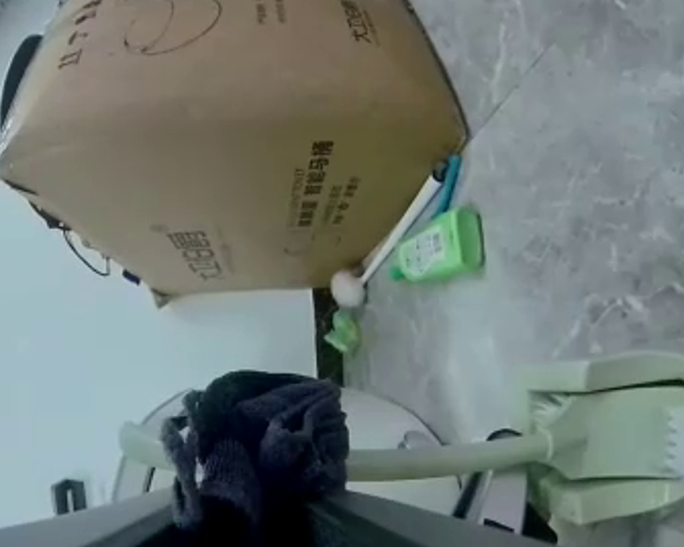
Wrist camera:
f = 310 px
How much deeper does the spot at pixel 397,417 sit in the image than the spot at pixel 311,521 (centimetres)? Tell me briefly. -> 48cm farther.
camera to the bunched dark blue cloth at pixel 258,452 distance pls
In centimetres, please. Answer in a sentence. -> Its depth is about 8cm.
How far does the spot at pixel 311,521 sit from the bunched dark blue cloth at pixel 258,452 (centimetres)? Tell me briefly. -> Somewhere around 3cm.
